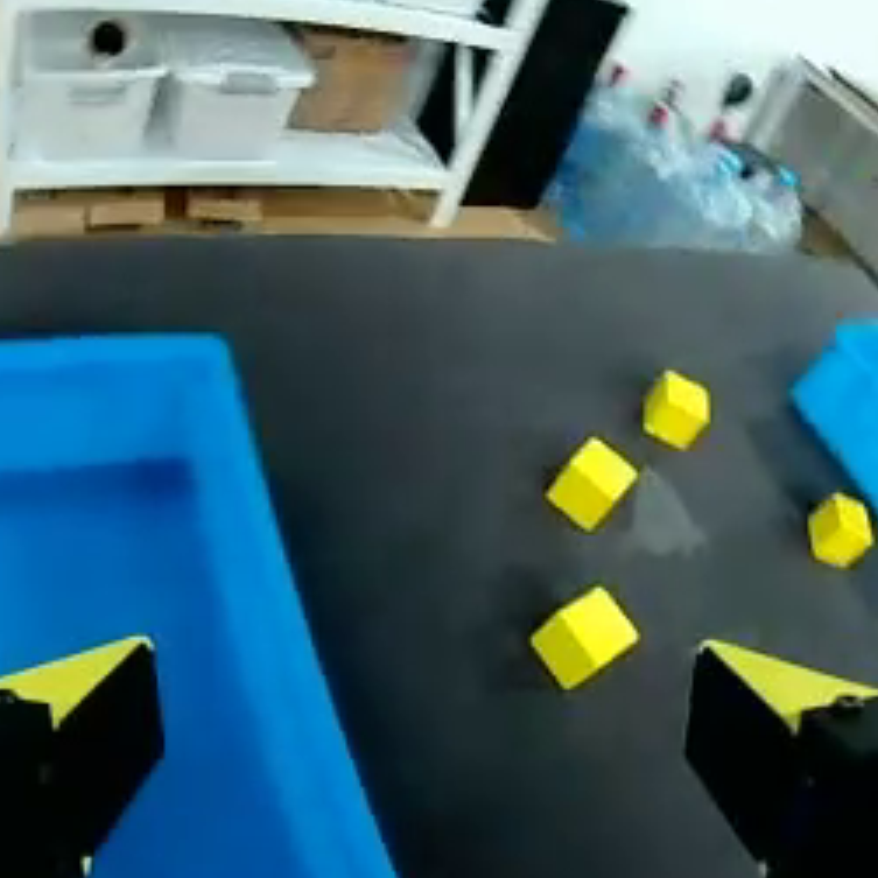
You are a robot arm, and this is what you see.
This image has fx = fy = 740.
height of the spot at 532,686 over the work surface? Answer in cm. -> 0.0 centimeters
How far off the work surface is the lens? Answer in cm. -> 28.2 centimeters
